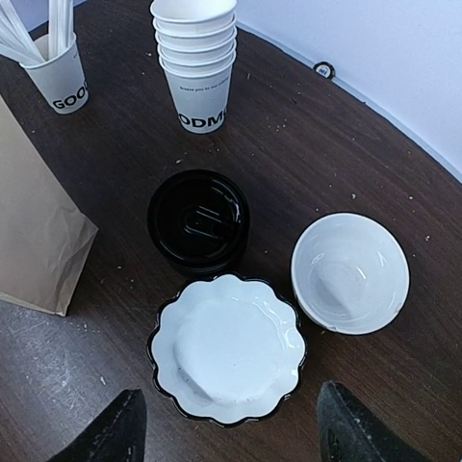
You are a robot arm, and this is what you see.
Prompt: left or right of the gripper, the black lid near (197,212)?
[1] right
[2] left
Response: [2] left

Prompt: In the approach direction, what's the distance between the fingertips and the black lid near (197,212)?
[1] 5.9 cm
[2] 11.3 cm
[3] 41.5 cm
[4] 21.6 cm
Response: [4] 21.6 cm

